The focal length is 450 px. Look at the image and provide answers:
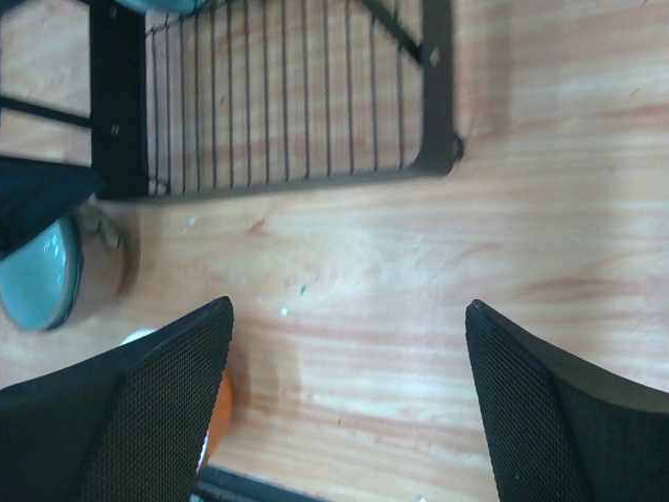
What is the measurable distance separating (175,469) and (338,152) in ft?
0.83

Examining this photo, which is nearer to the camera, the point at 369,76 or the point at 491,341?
the point at 491,341

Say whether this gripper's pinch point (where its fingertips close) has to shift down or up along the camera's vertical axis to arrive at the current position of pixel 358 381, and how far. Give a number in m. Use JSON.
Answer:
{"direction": "down", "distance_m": 0.073}

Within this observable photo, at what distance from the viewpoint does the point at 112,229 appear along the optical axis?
42.6 centimetres

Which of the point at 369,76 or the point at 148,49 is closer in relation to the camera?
the point at 369,76

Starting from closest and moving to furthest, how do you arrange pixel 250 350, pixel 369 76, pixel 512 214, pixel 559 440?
pixel 559 440
pixel 512 214
pixel 369 76
pixel 250 350

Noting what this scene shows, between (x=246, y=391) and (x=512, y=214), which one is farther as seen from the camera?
(x=246, y=391)

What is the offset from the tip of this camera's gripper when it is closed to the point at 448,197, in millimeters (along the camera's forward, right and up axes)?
(132, 68, 53)

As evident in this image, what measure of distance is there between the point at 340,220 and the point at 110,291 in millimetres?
236

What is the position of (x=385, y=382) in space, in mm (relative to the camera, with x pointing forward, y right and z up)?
(306, 35, -90)

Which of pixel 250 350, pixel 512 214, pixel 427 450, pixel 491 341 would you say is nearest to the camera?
pixel 491 341

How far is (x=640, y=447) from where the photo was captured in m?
0.05

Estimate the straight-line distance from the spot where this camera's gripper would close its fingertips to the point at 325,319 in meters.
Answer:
0.19

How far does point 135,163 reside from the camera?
422 millimetres

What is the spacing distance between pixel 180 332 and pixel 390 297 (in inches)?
8.10

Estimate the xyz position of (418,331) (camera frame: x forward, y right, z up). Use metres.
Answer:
(0.293, 0.056, -0.052)

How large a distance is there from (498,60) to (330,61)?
12.2cm

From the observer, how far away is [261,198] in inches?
14.31

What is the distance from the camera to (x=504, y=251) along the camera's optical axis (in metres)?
0.26

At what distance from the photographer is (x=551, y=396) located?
7.7 cm

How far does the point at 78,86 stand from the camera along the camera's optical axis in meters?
0.50

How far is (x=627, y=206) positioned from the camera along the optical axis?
0.750 feet

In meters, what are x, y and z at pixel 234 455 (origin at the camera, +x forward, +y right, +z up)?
(0.381, -0.082, -0.170)

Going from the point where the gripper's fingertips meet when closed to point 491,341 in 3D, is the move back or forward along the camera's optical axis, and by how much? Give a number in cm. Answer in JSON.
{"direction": "back", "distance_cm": 3.5}

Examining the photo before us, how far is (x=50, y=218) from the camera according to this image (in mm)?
322

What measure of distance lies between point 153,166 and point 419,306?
29.1cm

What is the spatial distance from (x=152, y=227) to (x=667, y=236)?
40.6cm
